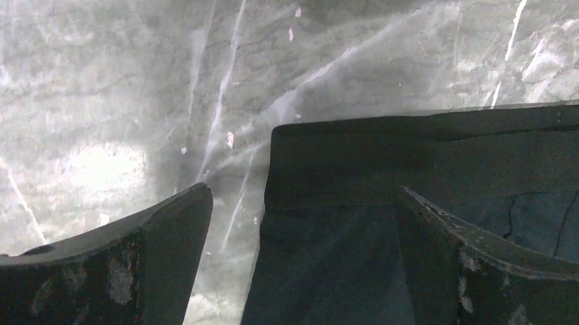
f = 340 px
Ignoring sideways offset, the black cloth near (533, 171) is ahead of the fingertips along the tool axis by 0.038m.
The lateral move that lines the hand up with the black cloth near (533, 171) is 0.137m to the right.
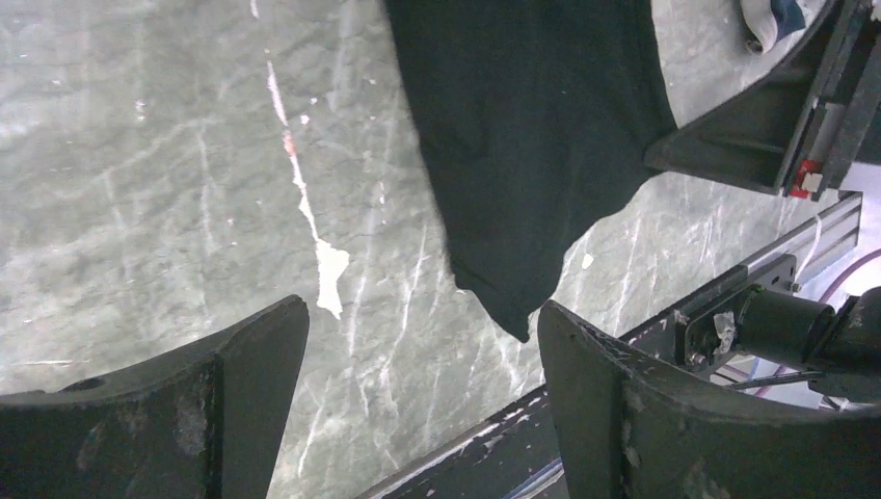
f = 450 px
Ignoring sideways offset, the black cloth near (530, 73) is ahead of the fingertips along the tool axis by 0.145m.
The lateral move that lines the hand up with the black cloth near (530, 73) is 0.053m to the right.
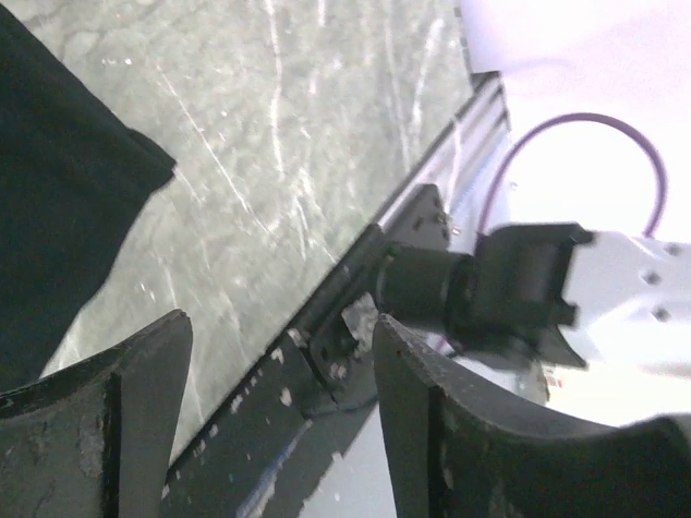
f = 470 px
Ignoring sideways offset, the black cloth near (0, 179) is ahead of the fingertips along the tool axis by 0.054m.
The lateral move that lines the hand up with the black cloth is 0.107m to the left.
